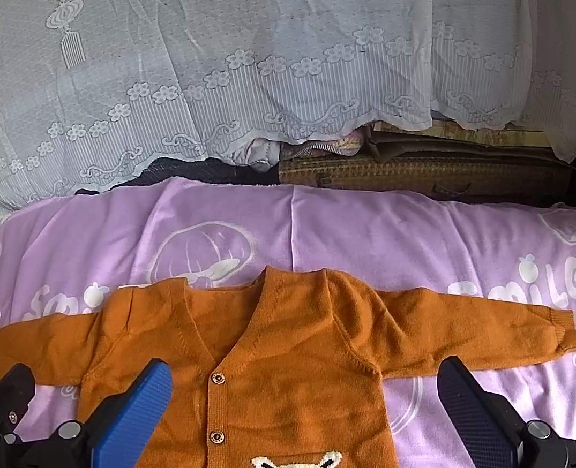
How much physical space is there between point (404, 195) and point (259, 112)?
1.007 ft

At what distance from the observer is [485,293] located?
330 millimetres

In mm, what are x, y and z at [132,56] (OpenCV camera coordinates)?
(-312, -359, 536)

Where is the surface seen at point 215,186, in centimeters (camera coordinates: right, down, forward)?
(-13.5, -9.0, 59.8)

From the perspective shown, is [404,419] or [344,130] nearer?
[404,419]

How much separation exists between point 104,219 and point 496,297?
618 millimetres

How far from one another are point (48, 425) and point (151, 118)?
1.894 feet

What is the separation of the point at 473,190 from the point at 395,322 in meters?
0.463

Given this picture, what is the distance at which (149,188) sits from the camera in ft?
2.007

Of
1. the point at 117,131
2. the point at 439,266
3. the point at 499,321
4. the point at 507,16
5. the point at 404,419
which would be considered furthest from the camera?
the point at 117,131

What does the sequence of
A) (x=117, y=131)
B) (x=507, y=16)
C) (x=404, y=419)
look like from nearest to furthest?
1. (x=404, y=419)
2. (x=507, y=16)
3. (x=117, y=131)

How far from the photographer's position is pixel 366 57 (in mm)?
507

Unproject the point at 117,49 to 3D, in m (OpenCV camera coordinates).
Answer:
(-0.344, -0.377, 0.524)

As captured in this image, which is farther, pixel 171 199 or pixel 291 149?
pixel 291 149

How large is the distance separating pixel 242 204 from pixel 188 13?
15.23 inches

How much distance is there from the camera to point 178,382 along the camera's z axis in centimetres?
28.2

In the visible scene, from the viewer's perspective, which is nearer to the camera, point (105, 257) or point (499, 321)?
point (499, 321)

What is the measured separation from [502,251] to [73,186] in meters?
0.873

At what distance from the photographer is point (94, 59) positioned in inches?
20.74

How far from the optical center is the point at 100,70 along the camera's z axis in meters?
0.543

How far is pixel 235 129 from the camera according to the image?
2.029 feet

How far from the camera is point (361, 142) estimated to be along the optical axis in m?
0.651

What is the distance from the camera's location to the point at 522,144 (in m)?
0.572
